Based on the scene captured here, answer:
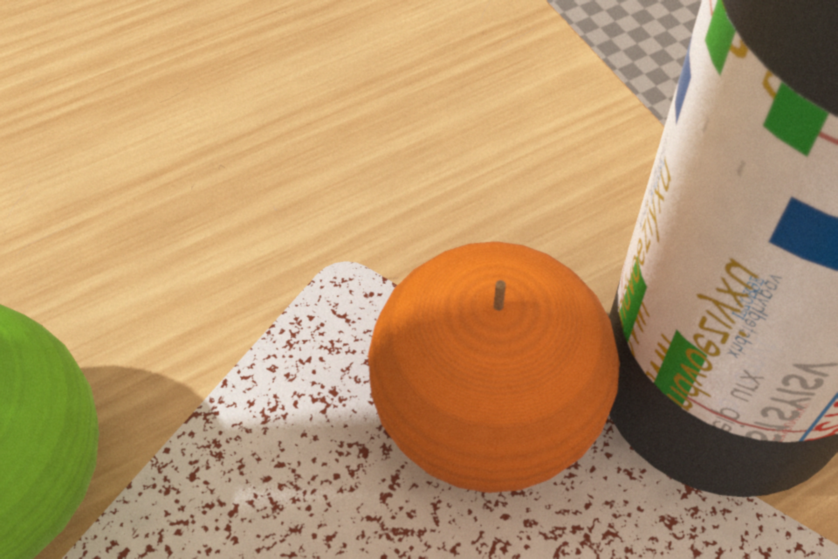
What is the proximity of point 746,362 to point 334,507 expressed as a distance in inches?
4.85

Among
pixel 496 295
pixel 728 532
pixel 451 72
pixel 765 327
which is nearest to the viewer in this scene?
pixel 765 327

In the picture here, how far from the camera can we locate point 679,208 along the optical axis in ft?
0.668

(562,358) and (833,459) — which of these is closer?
(562,358)

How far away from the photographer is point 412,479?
0.279 metres

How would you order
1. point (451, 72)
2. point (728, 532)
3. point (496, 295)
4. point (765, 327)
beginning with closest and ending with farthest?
point (765, 327), point (496, 295), point (728, 532), point (451, 72)

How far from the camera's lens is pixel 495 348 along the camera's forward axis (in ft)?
0.762

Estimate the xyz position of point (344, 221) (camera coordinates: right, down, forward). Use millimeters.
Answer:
(-26, -20, 330)

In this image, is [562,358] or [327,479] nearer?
[562,358]

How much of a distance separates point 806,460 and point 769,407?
0.039 meters

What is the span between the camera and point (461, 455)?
0.780ft

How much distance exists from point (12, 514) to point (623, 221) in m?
0.208

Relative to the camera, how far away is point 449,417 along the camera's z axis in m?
0.234

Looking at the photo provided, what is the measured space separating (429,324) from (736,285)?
0.075m

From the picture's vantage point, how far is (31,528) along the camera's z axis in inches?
9.22

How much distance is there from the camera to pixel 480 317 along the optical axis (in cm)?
23.6

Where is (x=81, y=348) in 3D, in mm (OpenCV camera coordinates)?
(-107, 22, 304)

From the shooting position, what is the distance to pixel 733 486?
269mm

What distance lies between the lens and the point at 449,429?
0.772ft

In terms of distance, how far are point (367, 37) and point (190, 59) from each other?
0.227ft

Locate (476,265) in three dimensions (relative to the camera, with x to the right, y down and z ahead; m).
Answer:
(0.015, -0.003, 0.246)

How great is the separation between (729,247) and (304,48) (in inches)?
8.95

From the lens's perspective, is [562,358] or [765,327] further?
[562,358]
